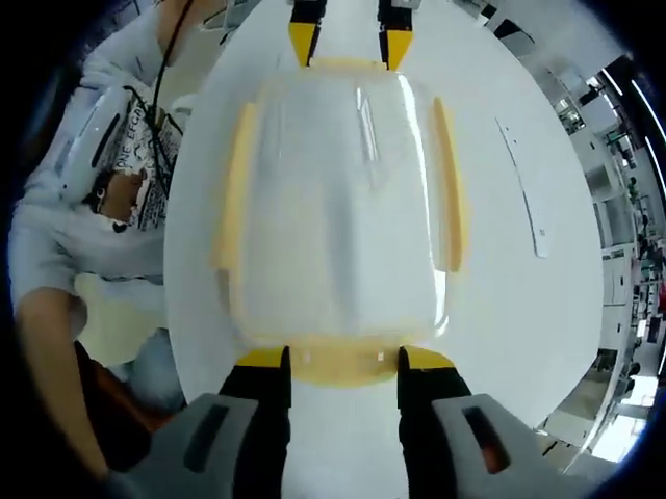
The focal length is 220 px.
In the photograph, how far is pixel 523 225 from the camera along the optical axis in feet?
0.954

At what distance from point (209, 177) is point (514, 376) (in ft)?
1.830

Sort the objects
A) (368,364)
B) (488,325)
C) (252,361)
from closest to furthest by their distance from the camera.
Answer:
(252,361) < (368,364) < (488,325)

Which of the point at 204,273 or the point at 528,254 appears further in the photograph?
the point at 528,254

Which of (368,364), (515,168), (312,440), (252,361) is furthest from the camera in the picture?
(515,168)

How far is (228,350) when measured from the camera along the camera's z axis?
7.86 inches

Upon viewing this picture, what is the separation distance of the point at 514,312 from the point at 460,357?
0.414 ft

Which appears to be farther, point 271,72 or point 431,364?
point 271,72

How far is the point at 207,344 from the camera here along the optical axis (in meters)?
0.196

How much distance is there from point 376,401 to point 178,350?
0.246 m

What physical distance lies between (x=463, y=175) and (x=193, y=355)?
43.3 cm

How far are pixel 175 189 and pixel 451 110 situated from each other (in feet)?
1.478

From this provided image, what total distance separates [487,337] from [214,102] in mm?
539

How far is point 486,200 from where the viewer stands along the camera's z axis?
0.279 metres

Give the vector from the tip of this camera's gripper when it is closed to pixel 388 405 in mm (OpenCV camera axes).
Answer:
(40, 130, 90)

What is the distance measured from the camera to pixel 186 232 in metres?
0.208

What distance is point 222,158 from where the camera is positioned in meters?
0.226

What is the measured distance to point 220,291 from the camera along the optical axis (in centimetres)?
20.8

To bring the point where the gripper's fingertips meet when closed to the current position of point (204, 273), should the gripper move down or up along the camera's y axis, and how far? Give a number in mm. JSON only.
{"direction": "up", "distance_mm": 33}

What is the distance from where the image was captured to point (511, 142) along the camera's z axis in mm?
320

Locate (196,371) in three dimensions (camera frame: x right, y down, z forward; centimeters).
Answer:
(-17.9, 14.0, 18.8)

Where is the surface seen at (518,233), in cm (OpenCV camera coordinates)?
(29.0, -3.5, 28.5)

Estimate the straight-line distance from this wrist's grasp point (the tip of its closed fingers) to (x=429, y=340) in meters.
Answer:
0.148

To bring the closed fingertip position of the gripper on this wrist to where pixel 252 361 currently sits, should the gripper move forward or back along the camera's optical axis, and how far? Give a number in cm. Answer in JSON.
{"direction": "back", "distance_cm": 4.4}

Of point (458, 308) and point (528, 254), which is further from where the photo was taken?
point (528, 254)

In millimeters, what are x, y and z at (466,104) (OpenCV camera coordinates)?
(238, -296, 311)

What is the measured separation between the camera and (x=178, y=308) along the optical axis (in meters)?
0.195
